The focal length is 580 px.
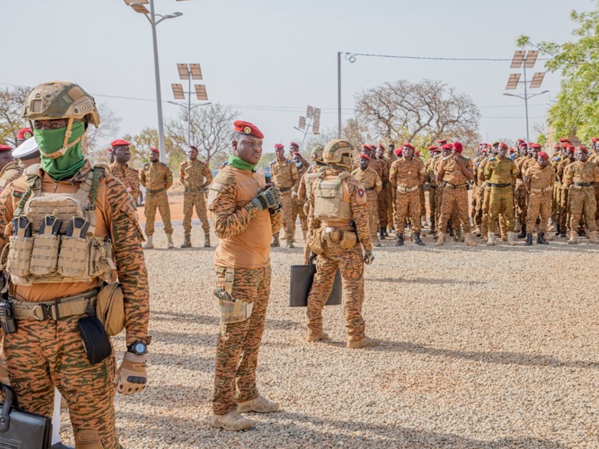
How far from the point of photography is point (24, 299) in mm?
2609

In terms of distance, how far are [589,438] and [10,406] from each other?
3.64 m

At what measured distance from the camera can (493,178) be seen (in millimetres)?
12219

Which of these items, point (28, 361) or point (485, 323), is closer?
point (28, 361)

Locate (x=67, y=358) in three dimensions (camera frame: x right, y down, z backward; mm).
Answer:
(-1030, 596, -2568)

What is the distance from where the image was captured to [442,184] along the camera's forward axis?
12609 mm

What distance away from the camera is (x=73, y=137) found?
2.66m

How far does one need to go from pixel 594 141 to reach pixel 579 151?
349 cm

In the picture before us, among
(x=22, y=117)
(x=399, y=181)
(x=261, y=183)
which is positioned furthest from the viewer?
(x=399, y=181)

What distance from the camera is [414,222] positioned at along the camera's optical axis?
42.1ft

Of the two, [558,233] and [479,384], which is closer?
[479,384]

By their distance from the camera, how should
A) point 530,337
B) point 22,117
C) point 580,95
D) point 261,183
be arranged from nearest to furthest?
point 22,117, point 261,183, point 530,337, point 580,95

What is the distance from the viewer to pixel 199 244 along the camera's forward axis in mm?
14094

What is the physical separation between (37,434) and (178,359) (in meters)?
3.43

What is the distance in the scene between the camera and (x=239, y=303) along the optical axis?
4.02 metres

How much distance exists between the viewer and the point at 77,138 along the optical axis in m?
2.69

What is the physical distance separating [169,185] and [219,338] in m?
9.31

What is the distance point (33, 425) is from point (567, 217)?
1334 cm

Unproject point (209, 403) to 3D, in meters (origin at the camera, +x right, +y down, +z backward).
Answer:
(-0.73, 1.44, -4.65)

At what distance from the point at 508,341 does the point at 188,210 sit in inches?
339

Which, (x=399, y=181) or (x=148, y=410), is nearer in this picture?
(x=148, y=410)

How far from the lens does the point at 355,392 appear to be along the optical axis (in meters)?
4.85

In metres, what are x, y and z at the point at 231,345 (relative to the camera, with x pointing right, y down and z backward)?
(-0.48, 0.86, -4.10)
